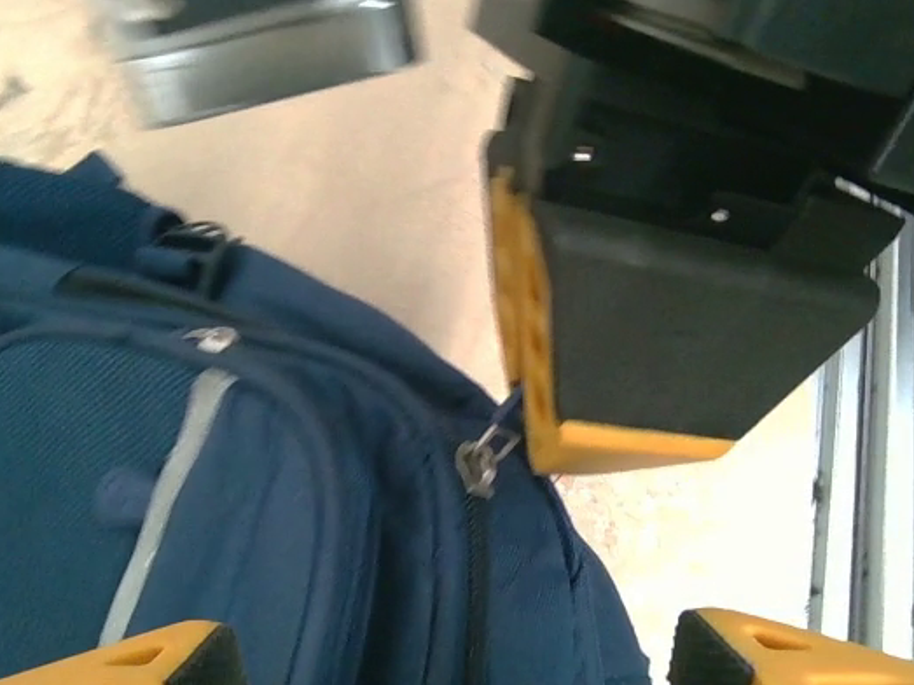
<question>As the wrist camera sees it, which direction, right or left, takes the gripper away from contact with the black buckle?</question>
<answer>Right</answer>
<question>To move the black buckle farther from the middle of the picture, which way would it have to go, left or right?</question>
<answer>Left</answer>
